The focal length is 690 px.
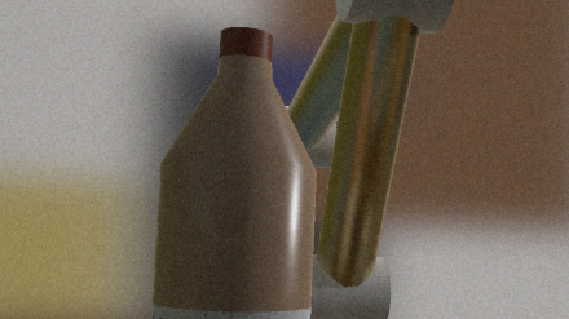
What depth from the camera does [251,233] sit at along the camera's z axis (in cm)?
35.9

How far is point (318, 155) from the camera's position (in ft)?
2.383

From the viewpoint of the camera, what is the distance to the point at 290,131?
1.282 ft

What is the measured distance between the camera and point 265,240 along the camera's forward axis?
0.361 meters

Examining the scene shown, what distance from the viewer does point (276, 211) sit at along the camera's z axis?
36.5 centimetres

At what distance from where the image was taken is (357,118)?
48.9cm

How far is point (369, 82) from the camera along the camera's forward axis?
0.479 meters
